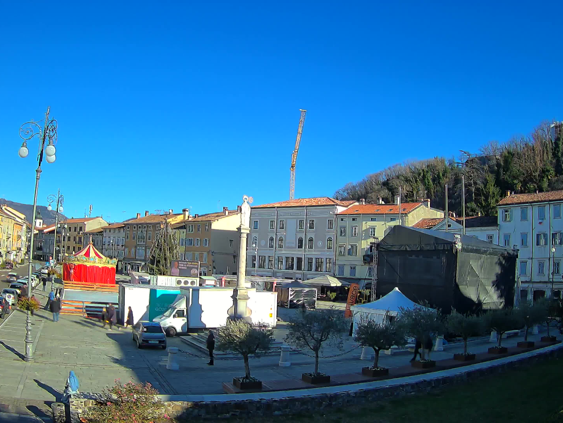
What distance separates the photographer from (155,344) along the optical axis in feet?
73.9

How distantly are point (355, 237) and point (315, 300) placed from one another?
59.1 ft

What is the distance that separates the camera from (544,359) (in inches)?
823

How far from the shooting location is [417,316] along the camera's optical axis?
18410mm

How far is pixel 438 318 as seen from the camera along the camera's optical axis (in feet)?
66.4

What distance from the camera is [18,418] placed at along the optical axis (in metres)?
11.8

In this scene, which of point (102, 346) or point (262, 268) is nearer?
point (102, 346)

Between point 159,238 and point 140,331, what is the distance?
36712 mm

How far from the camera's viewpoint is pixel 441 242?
3187 cm

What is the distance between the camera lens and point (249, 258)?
69249mm

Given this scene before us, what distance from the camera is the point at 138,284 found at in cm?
3169

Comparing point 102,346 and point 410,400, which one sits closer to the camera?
point 410,400

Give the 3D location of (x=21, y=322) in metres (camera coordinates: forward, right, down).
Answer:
(28.05, -14.66, 6.25)

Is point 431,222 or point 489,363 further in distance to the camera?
point 431,222

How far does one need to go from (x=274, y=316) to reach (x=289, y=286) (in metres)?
15.6

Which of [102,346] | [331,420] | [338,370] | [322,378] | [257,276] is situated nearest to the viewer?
[331,420]

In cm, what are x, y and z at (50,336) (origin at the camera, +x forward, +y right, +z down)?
(2429, -1129, 608)

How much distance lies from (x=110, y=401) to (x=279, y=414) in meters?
4.37

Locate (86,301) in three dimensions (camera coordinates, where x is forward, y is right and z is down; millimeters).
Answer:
(33758, -13249, 6068)

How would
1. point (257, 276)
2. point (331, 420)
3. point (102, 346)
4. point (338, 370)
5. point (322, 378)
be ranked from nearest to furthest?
1. point (331, 420)
2. point (322, 378)
3. point (338, 370)
4. point (102, 346)
5. point (257, 276)

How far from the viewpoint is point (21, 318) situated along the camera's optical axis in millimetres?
29581

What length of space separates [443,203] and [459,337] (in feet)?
177

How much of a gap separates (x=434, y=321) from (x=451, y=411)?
17.1 ft
